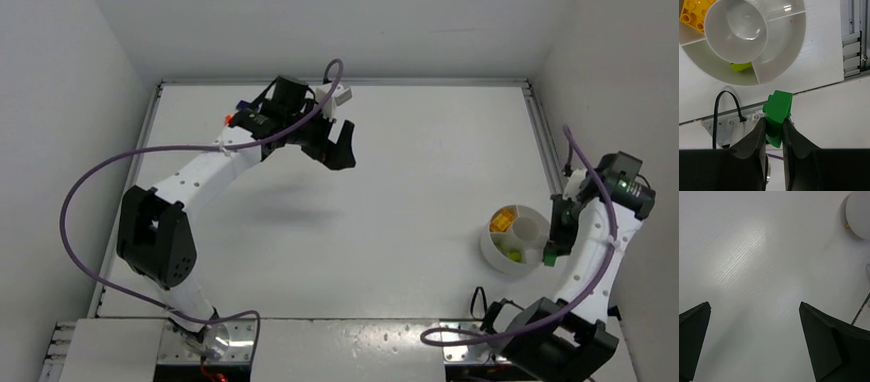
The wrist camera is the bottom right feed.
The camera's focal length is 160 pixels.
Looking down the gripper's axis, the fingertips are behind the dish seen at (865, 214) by 27.7 centimeters.
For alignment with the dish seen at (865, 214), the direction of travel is right.
